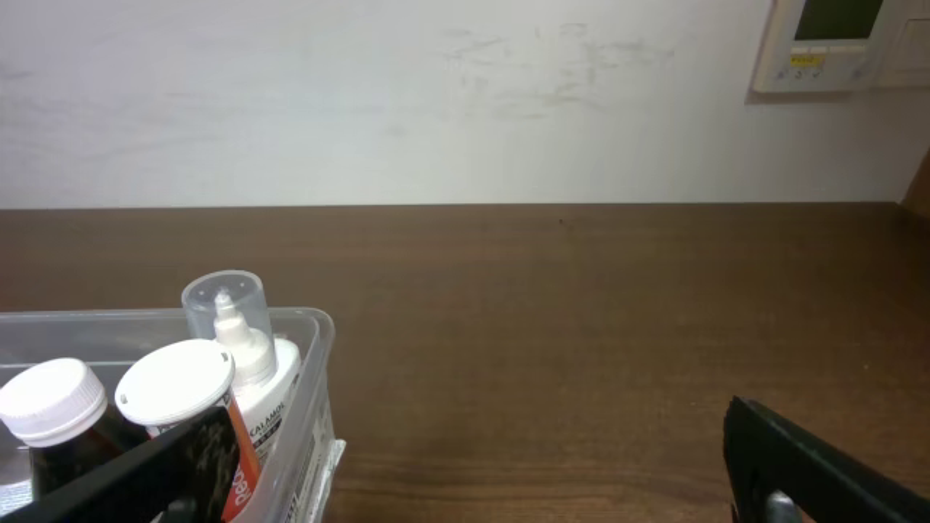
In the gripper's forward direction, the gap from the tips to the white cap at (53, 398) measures 2.7 in.
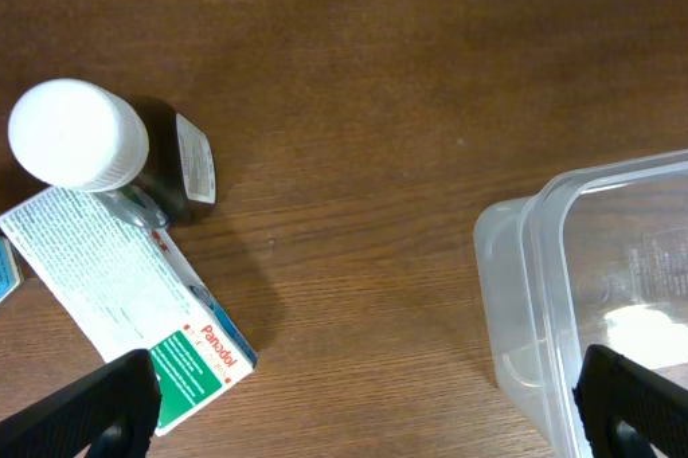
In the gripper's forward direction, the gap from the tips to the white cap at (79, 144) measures 1.7 in.
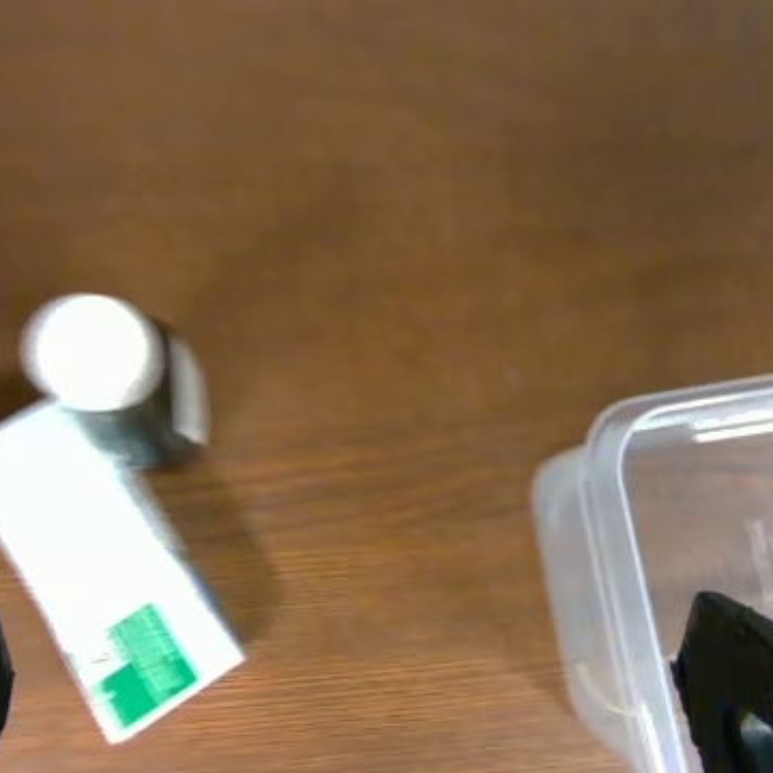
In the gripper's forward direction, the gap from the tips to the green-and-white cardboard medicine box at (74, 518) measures 5.3 in.
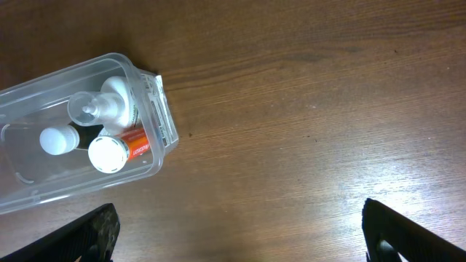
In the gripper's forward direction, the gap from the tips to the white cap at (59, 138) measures 5.5 in.
